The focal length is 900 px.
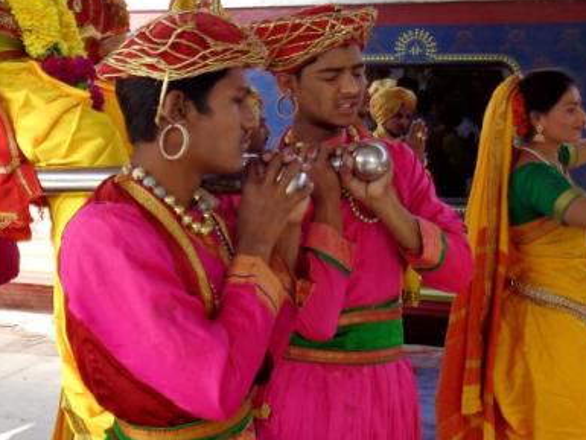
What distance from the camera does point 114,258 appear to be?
4.94ft

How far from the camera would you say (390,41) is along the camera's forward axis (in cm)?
692

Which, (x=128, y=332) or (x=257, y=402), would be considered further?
(x=257, y=402)

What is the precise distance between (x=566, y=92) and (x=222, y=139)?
7.00 feet

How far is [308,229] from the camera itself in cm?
203

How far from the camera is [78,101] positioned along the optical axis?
86.6 inches

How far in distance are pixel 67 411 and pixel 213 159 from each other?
104 centimetres

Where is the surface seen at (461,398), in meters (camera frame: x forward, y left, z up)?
(3.54, -0.66, -0.70)

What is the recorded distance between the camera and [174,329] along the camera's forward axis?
147 cm

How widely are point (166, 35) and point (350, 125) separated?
3.30 ft

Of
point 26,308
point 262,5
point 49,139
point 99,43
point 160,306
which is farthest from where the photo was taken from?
point 26,308

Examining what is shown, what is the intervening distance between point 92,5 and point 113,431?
5.77 ft

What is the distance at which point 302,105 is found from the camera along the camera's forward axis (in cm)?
239

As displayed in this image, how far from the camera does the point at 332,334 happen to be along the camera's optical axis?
214cm

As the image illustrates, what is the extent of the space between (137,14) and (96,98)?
5290 millimetres

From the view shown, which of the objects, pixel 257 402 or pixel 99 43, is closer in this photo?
pixel 257 402

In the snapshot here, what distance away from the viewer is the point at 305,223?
215 cm

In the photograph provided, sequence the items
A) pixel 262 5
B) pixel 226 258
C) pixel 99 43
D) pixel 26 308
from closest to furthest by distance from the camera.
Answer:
1. pixel 226 258
2. pixel 99 43
3. pixel 262 5
4. pixel 26 308

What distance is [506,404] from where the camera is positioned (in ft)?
11.4

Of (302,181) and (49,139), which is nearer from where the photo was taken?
(302,181)

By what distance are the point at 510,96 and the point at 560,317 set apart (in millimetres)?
858

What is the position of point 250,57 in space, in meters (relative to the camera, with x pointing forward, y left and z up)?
(1.66, 0.08, 0.30)

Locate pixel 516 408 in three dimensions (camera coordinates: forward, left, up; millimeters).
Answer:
(3455, -852, -719)
